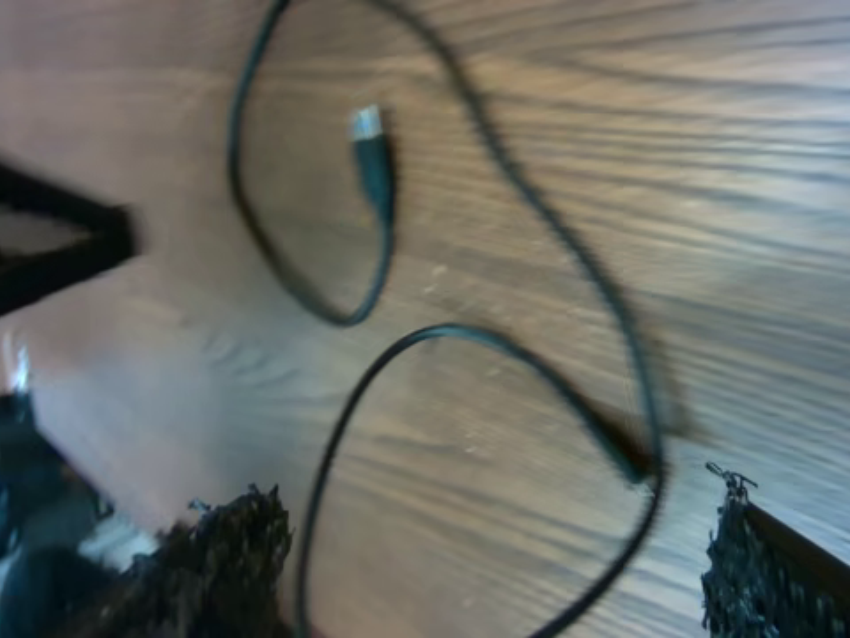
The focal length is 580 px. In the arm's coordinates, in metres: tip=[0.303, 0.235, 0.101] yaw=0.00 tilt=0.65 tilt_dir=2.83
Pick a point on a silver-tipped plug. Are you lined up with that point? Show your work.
Silver-tipped plug: at (365, 117)
Going straight down, the gripper lands at: (710, 361)
Offset right in the image ≈ -0.157 m
Offset up in the image ≈ 0.081 m
Image right, in the arm's axes = (cos(yaw), sin(yaw)) = (cos(0.00), sin(0.00)) = (1.000, 0.000)
Image up, in the arm's axes = (-sin(yaw), cos(yaw)) = (0.000, 1.000)
Move = offset right × image right + offset up × image up = -0.157 × (1.000, 0.000) + 0.081 × (0.000, 1.000) = (-0.157, 0.081) m
New position = tip + move = (0.303, 0.235) + (-0.157, 0.081) = (0.146, 0.316) m
Length of the move = √((-0.157)² + 0.081²) = 0.177 m
Lined up (within 0.02 m)? 0.177 ≥ 0.02, so no
